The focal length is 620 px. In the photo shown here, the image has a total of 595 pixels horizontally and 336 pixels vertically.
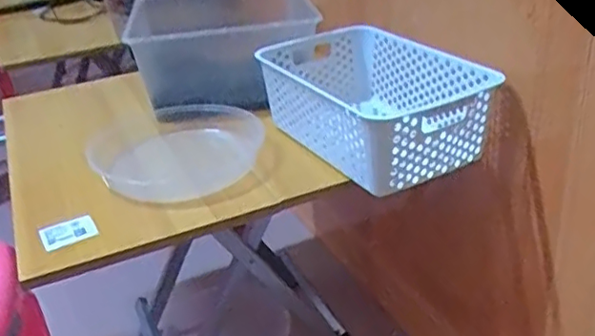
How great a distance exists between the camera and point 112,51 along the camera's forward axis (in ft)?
5.002

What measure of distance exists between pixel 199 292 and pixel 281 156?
0.561m

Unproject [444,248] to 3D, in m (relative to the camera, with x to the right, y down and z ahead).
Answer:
(0.303, 0.166, 1.272)

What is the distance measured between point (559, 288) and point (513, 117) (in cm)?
22.4

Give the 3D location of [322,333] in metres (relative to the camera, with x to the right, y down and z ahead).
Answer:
(0.046, 0.301, 1.125)

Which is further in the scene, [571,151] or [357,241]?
[357,241]

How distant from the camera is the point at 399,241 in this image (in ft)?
4.311

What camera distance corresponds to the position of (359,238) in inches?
52.90

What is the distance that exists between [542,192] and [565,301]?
0.485 ft

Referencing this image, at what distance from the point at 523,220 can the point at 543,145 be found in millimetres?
120

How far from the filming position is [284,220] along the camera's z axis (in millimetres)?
1449

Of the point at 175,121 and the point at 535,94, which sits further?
the point at 175,121

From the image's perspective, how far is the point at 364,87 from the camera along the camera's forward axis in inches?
38.38

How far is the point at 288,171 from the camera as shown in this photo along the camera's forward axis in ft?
2.599

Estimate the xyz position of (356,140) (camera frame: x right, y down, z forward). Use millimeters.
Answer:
(68, -31, 715)

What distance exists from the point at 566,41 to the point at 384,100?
0.322m

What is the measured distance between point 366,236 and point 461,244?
0.659 feet

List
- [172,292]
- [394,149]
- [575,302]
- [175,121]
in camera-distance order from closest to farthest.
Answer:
[394,149] → [575,302] → [175,121] → [172,292]

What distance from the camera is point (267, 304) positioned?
1.077m

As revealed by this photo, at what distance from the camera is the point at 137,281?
3.857 ft

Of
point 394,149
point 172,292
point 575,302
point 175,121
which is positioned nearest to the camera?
point 394,149

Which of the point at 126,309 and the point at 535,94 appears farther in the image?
the point at 126,309

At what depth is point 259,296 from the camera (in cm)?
106.8
